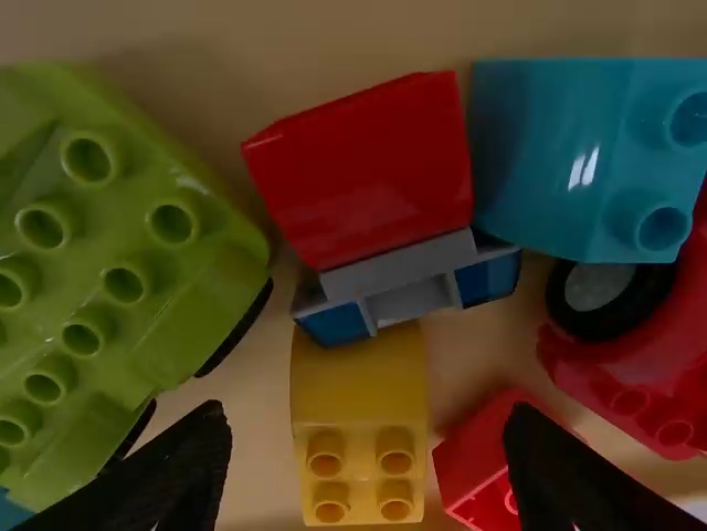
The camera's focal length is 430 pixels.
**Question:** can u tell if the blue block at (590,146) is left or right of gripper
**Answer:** Right.

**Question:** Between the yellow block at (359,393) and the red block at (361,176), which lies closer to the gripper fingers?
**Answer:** The yellow block.

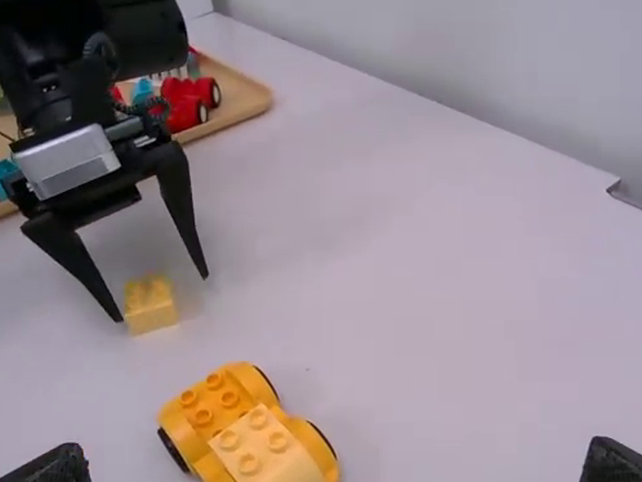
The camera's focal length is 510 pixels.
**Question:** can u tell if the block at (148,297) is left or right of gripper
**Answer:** Left.

